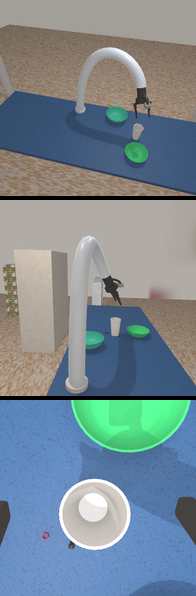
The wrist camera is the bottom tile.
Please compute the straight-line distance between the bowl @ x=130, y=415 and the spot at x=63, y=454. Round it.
4 inches
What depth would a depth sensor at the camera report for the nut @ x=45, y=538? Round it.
12 inches
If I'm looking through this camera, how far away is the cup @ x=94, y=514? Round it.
12 inches
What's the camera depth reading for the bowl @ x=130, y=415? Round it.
12 inches
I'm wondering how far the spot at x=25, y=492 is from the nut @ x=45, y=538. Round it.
3 inches
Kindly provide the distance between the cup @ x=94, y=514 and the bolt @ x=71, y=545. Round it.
2 inches
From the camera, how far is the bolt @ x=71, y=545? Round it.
12 inches
